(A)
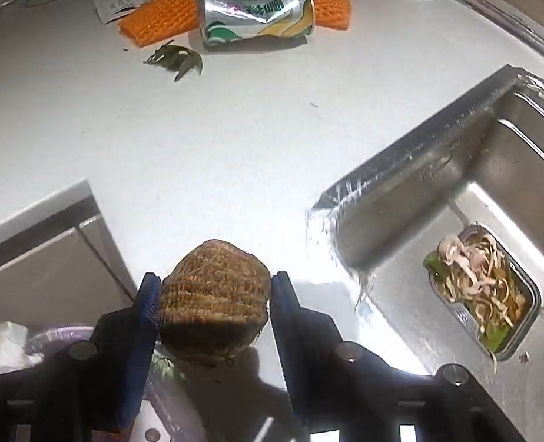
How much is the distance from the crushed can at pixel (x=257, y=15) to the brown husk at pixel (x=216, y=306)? 284 mm
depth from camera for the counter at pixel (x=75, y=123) 270 mm
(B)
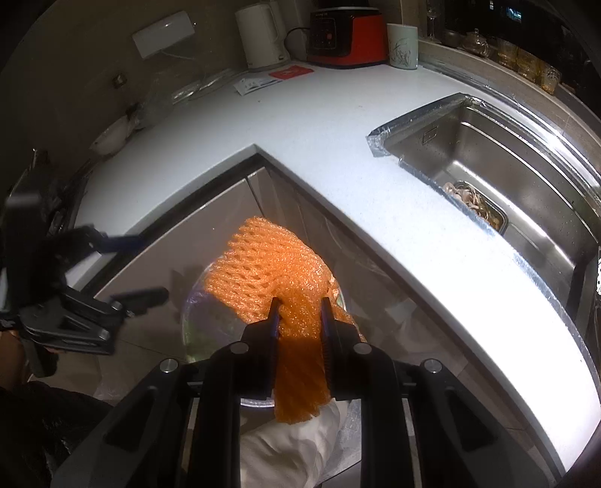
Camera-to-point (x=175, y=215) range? 314 mm
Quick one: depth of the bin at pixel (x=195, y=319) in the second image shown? 356 mm
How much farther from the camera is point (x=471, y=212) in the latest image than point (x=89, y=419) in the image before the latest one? 123 mm
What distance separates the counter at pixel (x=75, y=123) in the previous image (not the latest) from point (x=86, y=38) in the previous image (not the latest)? 171 mm
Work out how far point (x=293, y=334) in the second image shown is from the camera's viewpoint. 107 mm
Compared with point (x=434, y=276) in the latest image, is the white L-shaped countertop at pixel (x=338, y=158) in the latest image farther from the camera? Yep
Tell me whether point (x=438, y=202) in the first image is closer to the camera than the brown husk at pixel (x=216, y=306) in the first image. Nope
